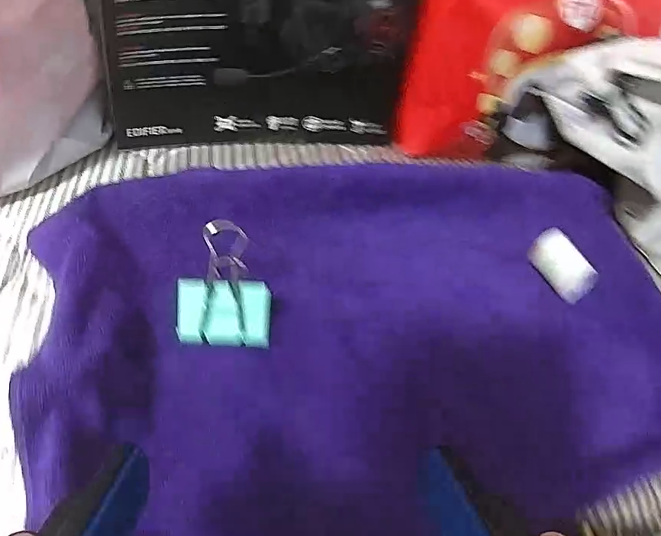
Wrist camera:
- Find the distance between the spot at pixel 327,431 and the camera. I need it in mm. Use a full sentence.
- From where the picture was taken, the spot at pixel 327,431 is about 191 millimeters away.
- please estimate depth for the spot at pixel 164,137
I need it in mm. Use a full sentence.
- The spot at pixel 164,137 has a depth from the camera of 318 millimeters.
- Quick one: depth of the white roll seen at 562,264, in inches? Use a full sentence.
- The depth of the white roll seen at 562,264 is 10.2 inches.
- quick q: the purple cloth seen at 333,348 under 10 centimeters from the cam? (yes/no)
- No.
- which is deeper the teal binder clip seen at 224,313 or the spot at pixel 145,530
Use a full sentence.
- Depth comparison of the teal binder clip seen at 224,313 and the spot at pixel 145,530: the farther is the teal binder clip seen at 224,313.
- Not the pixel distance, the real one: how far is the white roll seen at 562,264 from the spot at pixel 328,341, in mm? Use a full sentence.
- Measured in 3D, the distance from the white roll seen at 562,264 to the spot at pixel 328,341 is 152 millimeters.
